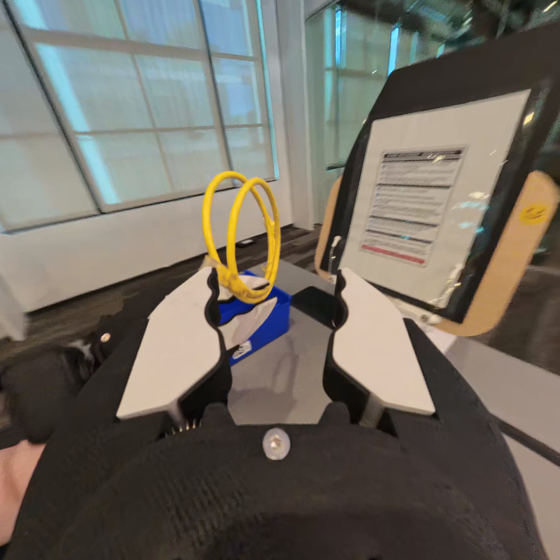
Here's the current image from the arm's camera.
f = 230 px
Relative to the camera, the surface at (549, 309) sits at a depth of 1.6m.
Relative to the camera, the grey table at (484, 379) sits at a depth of 0.4m.
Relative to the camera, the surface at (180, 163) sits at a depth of 2.7m.
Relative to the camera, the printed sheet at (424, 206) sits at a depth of 0.4m.
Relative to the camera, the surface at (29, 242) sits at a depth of 2.1m.
